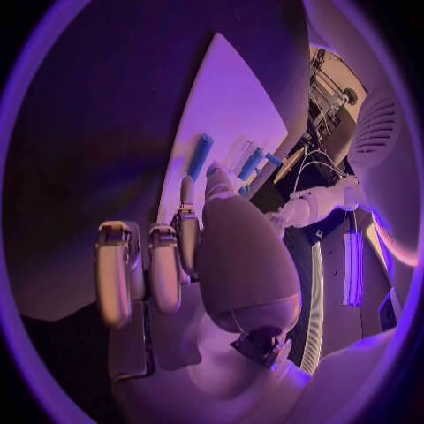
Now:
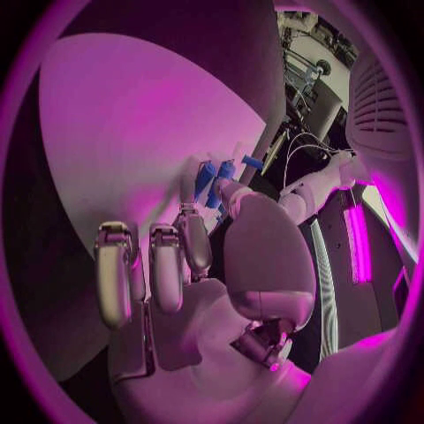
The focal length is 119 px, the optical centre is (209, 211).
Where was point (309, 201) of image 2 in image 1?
[313, 209]
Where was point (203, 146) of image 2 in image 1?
[249, 131]
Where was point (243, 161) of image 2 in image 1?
[266, 156]
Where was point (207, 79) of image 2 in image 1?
[262, 92]
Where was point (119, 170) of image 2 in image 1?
[212, 119]
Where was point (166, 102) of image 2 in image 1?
[243, 96]
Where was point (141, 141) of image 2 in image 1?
[227, 111]
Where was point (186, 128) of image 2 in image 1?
[245, 115]
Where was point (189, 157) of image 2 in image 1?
[240, 134]
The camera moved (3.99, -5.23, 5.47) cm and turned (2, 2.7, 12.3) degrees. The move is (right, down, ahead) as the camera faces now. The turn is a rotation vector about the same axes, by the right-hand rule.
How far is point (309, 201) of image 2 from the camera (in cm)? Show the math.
In image 1: (313, 209)
Lens distortion: too large to triangulate
Depth ≈ 30.8 cm
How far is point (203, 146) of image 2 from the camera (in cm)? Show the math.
In image 1: (249, 131)
Lens distortion: too large to triangulate
Depth ≈ 12.4 cm
